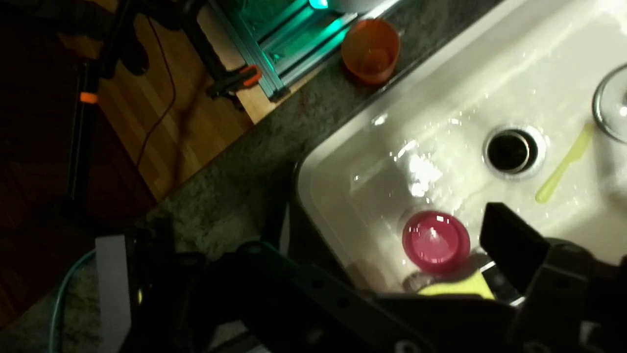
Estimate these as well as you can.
The width of the pink bowl @ (436, 242) is 0.130 m.
Looking through the camera, the pink bowl @ (436, 242) is about 0.727 m away.
